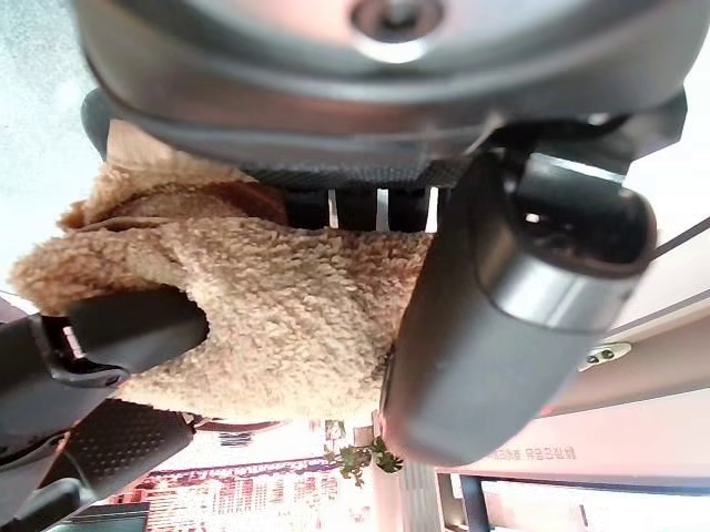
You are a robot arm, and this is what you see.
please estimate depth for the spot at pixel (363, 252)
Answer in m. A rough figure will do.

around 0.10 m

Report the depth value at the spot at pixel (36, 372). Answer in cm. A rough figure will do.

around 8 cm

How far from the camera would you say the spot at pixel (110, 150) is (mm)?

around 95 mm

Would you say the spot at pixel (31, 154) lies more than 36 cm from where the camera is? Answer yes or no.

yes

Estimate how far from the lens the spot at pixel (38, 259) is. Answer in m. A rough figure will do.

around 0.09 m

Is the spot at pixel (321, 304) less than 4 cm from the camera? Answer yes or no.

no

